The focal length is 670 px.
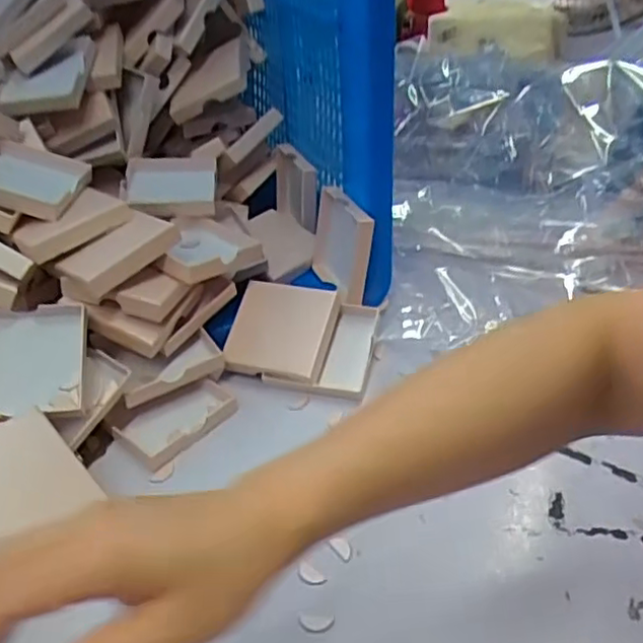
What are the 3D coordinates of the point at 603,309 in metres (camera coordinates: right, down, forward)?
(0.134, -0.006, 0.321)

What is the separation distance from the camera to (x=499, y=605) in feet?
1.252

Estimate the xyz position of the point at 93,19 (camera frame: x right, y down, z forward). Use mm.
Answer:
(-191, -253, 566)

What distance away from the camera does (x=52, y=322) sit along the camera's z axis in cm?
47.4

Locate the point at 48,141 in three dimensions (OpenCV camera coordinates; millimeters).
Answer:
(-234, -154, 578)

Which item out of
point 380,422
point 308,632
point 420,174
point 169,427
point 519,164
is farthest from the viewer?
point 420,174

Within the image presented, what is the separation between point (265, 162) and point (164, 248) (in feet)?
0.755

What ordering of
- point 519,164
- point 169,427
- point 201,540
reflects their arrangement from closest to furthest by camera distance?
1. point 201,540
2. point 169,427
3. point 519,164

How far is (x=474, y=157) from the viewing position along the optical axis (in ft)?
2.272

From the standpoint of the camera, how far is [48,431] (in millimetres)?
422

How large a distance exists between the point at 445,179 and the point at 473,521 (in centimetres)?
41.8

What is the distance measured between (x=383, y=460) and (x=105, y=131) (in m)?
0.421

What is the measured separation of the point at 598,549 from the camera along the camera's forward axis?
40.9 centimetres

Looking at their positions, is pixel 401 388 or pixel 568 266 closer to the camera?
pixel 401 388

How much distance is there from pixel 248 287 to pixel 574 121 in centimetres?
35.6

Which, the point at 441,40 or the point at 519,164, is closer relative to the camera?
the point at 519,164

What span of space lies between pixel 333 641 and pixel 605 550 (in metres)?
0.174

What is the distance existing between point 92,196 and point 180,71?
17.5 cm

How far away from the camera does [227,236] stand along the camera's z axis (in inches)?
22.82

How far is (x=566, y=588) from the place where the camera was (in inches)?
15.22

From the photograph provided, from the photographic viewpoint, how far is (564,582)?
1.280 feet

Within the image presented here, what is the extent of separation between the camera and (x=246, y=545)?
0.264 m
